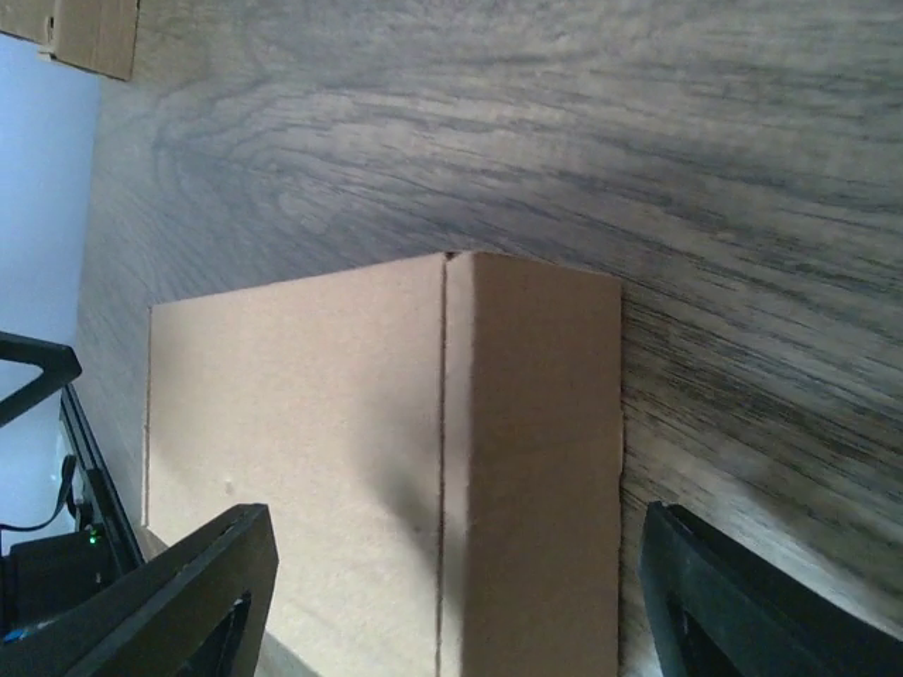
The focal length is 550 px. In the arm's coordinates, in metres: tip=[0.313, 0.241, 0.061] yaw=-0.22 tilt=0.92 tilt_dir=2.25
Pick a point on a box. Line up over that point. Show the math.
Box: pixel (418, 409)
Spot straight below the gripper: (457, 537)
Gap right in the image ≈ -0.007 m
Gap up in the image ≈ 0.022 m
Image right, in the arm's axes = (cos(yaw), sin(yaw)) = (cos(-0.22), sin(-0.22)) = (0.976, -0.218)
Image up, in the arm's axes = (-sin(yaw), cos(yaw)) = (0.218, 0.976)
Move = gap right * image right + gap up * image up = -0.007 * (0.976, -0.218) + 0.022 * (0.218, 0.976) = (-0.002, 0.023) m
New position = tip + move = (0.313, 0.241) + (-0.002, 0.023) = (0.311, 0.264) m
Distance to move = sqrt((-0.002)^2 + 0.023^2) = 0.023 m
Already lined up (within 0.02 m)? 0.023 >= 0.02, so no
